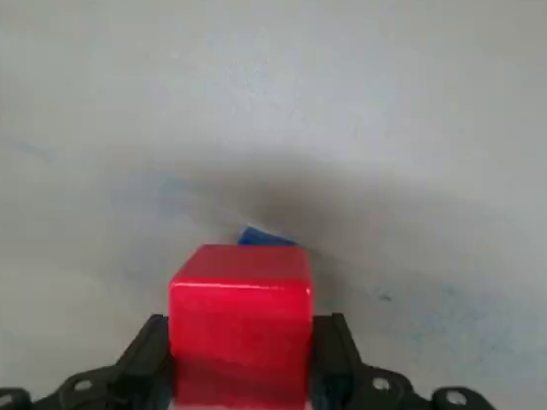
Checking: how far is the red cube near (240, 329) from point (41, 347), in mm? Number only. 200
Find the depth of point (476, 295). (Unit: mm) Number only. 229
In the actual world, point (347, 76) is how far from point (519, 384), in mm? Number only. 217
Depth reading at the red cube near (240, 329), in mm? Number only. 116
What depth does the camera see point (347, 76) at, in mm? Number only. 214
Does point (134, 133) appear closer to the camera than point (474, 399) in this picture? No
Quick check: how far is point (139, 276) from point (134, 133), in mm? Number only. 87
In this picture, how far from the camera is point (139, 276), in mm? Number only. 236
